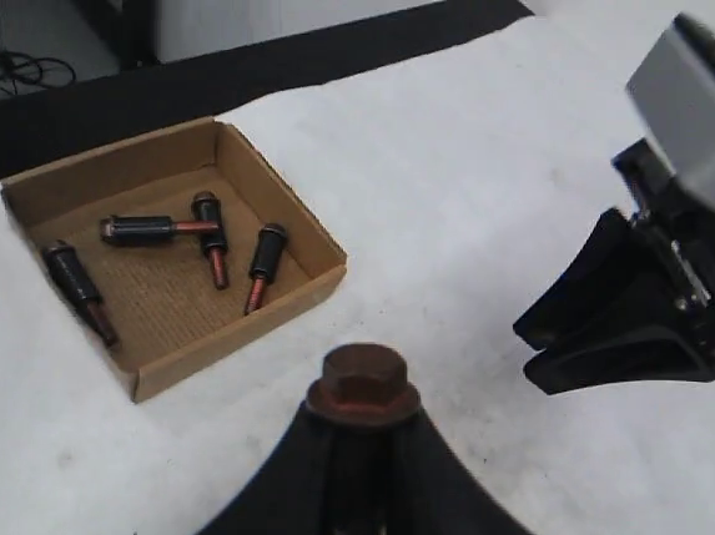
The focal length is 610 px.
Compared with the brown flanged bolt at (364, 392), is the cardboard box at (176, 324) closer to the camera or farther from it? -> farther
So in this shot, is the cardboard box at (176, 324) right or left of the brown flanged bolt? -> left
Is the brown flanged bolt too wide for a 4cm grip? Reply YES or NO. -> NO.
